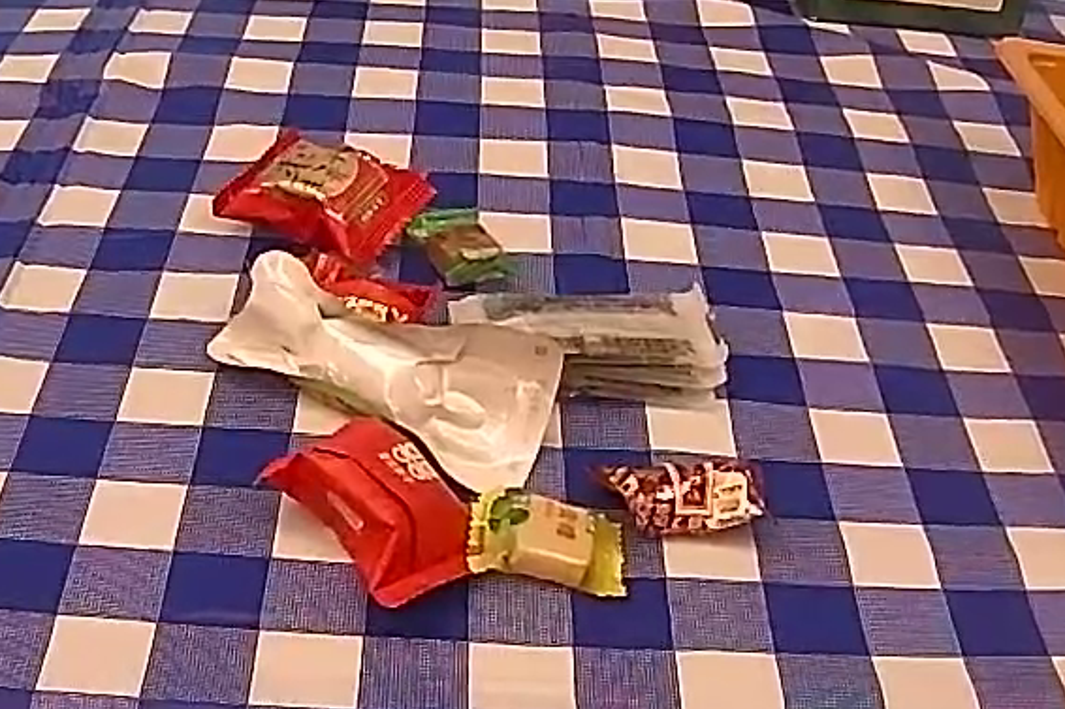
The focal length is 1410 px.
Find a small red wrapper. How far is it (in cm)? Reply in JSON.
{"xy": [335, 200], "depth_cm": 49.2}
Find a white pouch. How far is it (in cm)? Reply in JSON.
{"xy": [471, 395], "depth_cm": 43.0}
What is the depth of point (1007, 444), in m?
0.461
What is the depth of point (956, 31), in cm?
72.1
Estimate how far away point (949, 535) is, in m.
0.426
